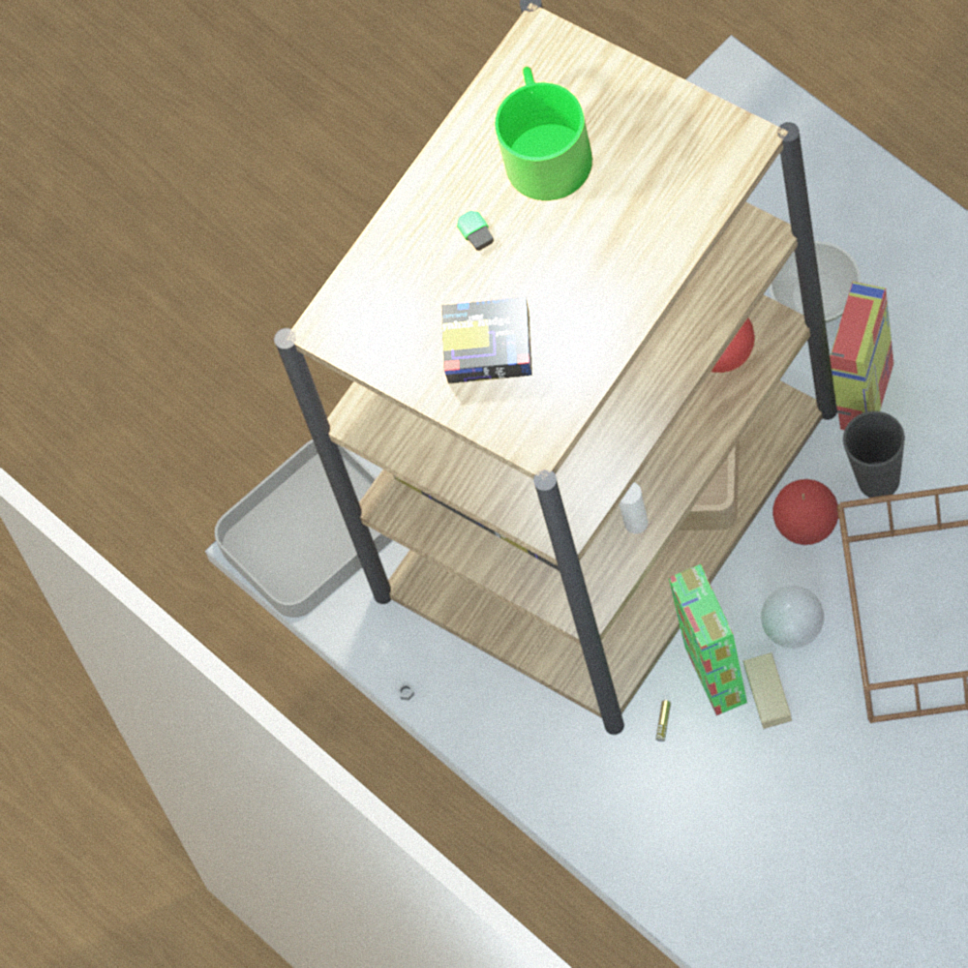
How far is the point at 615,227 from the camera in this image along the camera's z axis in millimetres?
4110

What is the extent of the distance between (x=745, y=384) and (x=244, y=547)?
60.4 cm

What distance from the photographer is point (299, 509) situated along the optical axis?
185.05 inches

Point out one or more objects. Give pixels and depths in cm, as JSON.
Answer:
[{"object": "cup", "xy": [875, 452], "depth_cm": 461.4}, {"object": "plug", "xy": [474, 229], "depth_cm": 411.2}]

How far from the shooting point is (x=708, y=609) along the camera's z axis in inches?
172.68

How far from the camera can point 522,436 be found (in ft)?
13.215

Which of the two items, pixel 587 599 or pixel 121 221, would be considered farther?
pixel 121 221

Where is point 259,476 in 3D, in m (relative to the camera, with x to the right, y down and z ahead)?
(-0.288, -0.009, 5.538)

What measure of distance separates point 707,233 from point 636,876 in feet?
2.451

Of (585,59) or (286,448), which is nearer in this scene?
(585,59)

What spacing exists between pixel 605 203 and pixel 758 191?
2.307 feet

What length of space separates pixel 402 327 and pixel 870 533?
72.6 cm

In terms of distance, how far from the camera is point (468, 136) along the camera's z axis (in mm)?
4176

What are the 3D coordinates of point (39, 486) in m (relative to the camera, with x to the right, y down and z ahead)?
(-0.575, 0.003, 5.575)

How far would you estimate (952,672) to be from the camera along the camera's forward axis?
451.9 centimetres

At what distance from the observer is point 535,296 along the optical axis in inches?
161.01

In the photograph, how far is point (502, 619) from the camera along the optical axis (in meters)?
4.597

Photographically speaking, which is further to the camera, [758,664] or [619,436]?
[758,664]
